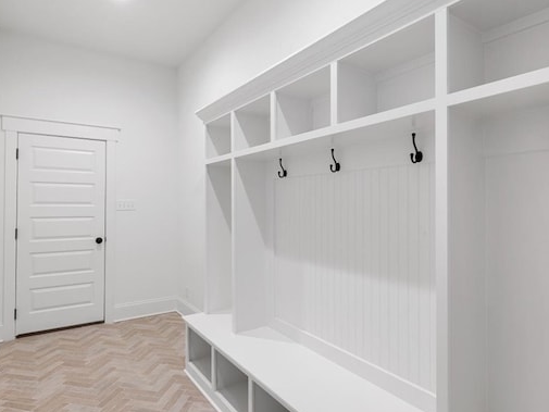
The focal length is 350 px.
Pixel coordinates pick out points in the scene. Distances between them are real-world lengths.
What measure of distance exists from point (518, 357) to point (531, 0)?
118 cm

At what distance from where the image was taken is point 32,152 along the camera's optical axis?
344 centimetres

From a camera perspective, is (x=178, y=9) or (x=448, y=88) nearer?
(x=448, y=88)

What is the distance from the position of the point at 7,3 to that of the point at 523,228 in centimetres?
398

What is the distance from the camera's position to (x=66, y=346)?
10.4 ft

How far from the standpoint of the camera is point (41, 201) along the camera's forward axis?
11.4 feet

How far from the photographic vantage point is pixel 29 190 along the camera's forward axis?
3.42 m

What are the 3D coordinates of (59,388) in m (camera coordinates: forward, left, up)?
(2.43, 1.54, -1.31)

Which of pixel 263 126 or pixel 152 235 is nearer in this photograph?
pixel 263 126

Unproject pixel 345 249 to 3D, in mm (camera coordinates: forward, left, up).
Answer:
(1940, -382, -237)

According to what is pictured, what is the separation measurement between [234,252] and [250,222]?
0.24 m

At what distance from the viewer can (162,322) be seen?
12.7 feet

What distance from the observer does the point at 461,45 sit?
1.26 meters

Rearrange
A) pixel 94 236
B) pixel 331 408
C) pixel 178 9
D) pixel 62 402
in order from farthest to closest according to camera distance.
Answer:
pixel 94 236 > pixel 178 9 > pixel 62 402 > pixel 331 408

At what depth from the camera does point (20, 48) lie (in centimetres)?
339

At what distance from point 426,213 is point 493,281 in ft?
1.18

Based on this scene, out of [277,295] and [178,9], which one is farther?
[178,9]

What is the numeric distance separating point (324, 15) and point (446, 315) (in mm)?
1799

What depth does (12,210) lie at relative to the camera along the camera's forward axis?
10.9ft

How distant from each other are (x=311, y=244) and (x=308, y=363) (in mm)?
675

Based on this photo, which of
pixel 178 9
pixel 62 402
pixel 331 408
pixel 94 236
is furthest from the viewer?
pixel 94 236

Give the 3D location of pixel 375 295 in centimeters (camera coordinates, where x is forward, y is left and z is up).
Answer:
(177, -50, -44)

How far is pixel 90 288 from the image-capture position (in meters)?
3.74
